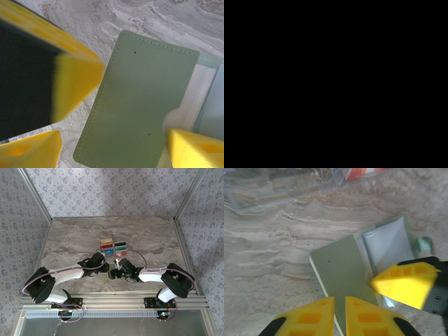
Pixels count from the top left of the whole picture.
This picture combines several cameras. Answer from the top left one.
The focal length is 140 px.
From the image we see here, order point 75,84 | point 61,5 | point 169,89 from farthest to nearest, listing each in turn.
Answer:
point 61,5 > point 169,89 > point 75,84

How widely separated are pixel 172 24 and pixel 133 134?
0.319 feet

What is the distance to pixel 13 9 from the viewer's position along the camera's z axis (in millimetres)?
64

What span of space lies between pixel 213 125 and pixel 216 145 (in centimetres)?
2.7

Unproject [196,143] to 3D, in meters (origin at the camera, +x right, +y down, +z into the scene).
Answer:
(0.043, 0.031, 0.069)

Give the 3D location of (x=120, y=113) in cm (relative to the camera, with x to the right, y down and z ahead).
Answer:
(0.6, 2.2, 10.4)

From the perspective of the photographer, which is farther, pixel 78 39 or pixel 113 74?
pixel 78 39

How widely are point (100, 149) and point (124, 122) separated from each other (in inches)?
1.14

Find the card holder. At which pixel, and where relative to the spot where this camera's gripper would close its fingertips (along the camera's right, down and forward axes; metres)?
(140,98), offset (0.020, -0.025, 0.008)

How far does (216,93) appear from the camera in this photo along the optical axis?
9.3 centimetres

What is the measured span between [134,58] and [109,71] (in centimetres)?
2.2

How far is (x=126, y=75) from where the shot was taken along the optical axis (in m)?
0.106

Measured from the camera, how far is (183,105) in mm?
102

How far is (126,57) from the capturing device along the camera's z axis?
107mm

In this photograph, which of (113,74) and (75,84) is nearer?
(75,84)

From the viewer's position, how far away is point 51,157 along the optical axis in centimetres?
8.0

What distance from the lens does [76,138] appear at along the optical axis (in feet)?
0.480

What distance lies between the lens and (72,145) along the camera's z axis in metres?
0.147
